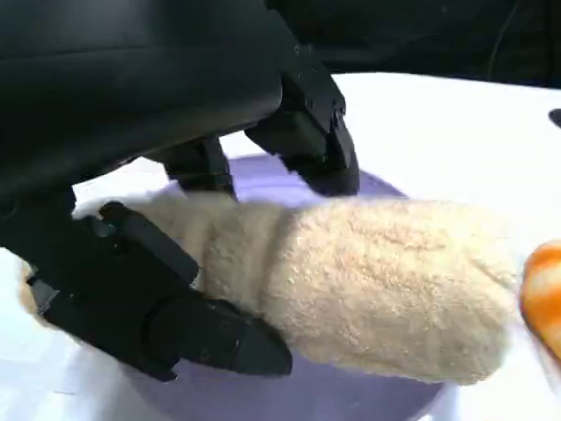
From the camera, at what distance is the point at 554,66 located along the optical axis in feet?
1.905

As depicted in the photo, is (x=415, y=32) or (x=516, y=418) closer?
(x=516, y=418)

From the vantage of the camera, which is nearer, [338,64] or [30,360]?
[30,360]

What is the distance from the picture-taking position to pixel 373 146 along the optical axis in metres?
0.340

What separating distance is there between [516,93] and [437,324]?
42.3cm

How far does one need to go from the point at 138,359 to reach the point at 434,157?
304 millimetres

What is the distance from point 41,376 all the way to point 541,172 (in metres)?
0.380

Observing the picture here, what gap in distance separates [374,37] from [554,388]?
0.605 metres

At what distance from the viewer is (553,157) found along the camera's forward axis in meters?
0.332

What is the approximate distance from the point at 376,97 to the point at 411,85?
0.057 meters

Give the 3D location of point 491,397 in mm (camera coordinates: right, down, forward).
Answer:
(104, 92, 185)

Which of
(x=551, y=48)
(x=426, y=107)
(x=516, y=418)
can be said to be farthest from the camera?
(x=551, y=48)

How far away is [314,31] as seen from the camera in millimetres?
678

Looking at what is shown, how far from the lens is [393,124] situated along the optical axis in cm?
36.7

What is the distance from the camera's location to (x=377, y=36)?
25.52 inches

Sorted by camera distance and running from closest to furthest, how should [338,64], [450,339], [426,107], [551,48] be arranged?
[450,339] < [426,107] < [551,48] < [338,64]

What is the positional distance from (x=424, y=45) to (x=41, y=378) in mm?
674

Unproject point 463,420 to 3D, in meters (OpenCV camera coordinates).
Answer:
(0.086, 0.099, 0.178)

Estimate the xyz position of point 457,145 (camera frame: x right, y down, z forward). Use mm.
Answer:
(161, -60, 345)

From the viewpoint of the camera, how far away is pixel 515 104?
0.401m

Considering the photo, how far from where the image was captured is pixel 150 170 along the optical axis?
0.315m

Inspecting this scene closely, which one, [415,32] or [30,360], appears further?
[415,32]

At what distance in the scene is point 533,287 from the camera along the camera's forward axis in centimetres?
21.1
